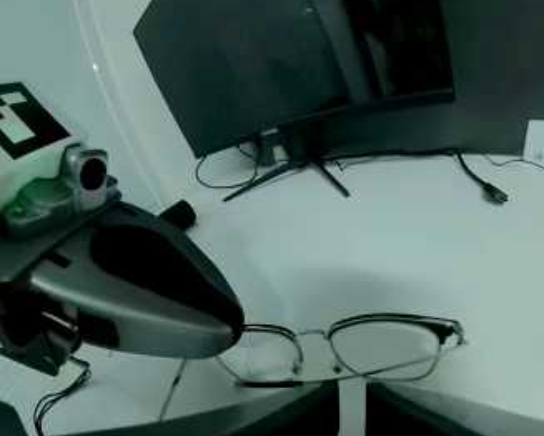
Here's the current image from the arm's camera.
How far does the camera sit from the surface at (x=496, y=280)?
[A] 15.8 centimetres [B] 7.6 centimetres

[A]

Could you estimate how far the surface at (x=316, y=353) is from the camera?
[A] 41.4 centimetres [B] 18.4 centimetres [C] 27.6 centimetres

[B]

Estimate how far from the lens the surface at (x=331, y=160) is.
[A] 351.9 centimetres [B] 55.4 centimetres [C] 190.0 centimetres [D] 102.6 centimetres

[B]

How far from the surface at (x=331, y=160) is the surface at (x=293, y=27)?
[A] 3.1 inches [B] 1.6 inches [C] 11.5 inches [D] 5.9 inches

[C]

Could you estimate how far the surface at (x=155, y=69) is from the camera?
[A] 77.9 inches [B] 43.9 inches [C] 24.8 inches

[C]

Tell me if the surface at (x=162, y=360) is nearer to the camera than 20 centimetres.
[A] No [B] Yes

[A]

